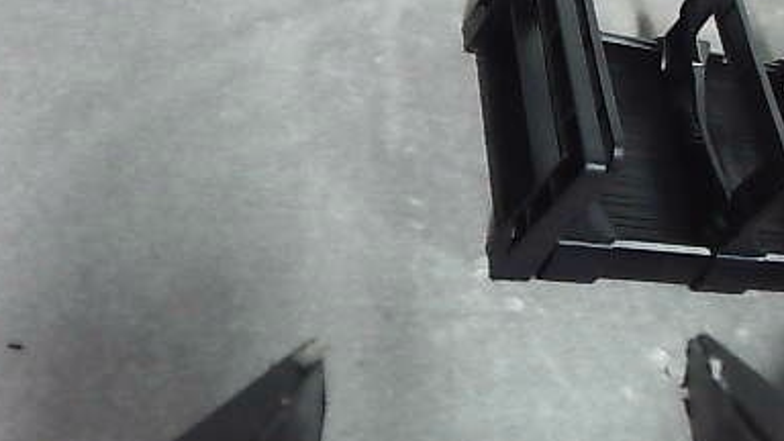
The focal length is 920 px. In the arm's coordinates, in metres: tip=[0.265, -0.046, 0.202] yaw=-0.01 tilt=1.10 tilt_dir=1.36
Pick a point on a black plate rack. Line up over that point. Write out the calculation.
Black plate rack: pixel (740, 168)
Spot straight below the gripper: below the picture
Gap right in the picture ≈ 0.147 m
Gap up in the picture ≈ 0.175 m
Picture right, in the arm's axes = (cos(yaw), sin(yaw)) = (cos(-0.01), sin(-0.01)) = (1.000, -0.010)
Picture up, in the arm's axes = (-sin(yaw), cos(yaw)) = (0.010, 1.000)
Move = gap right × picture right + gap up × picture up = 0.147 × (1.000, -0.010) + 0.175 × (0.010, 1.000) = (0.149, 0.174) m
Target = tip + move = (0.265, -0.046) + (0.149, 0.174) = (0.414, 0.128) m
Distance to move = √(0.149² + 0.174²) = 0.229 m
Lined up already (within 0.02 m)? 0.229 ≥ 0.02, so no
